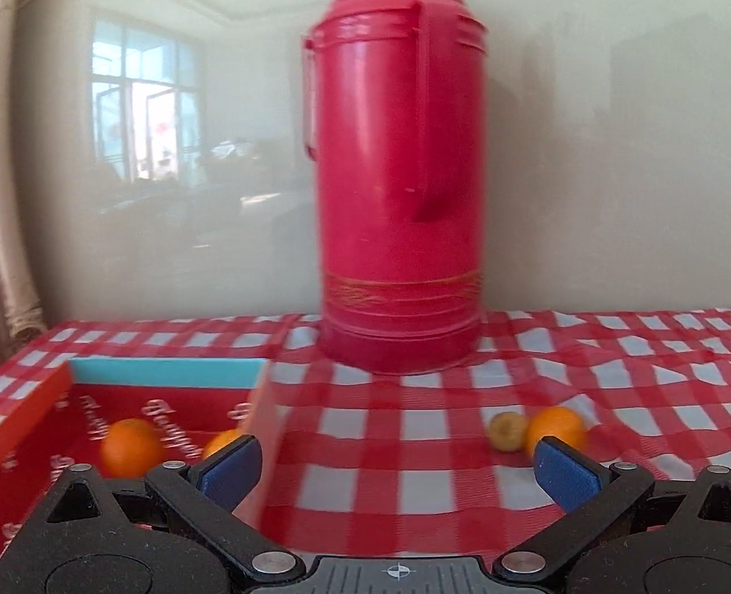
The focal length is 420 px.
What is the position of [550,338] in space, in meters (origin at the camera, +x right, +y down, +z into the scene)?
(0.177, 0.037, 0.380)

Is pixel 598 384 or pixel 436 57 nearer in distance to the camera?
pixel 436 57

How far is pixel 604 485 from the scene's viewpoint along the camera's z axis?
84mm

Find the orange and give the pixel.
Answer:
[556, 428]

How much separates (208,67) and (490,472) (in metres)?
0.50

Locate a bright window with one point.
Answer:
[140,109]

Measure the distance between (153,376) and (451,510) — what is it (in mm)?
210

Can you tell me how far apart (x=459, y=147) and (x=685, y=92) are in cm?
36.4

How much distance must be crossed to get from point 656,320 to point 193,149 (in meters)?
0.58

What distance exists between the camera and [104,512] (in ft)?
0.21

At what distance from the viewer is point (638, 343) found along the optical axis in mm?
361

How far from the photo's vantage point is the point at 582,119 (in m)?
0.41

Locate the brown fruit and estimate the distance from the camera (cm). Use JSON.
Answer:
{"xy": [504, 429], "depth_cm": 24.0}

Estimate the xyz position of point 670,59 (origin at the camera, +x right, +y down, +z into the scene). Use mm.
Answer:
(361, -307, 361)

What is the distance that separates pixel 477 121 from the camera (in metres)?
0.31

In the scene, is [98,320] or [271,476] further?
[98,320]

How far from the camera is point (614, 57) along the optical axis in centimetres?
37.5

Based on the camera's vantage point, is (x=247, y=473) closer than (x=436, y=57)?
Yes

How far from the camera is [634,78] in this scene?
37.9 cm

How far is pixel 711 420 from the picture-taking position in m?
0.24
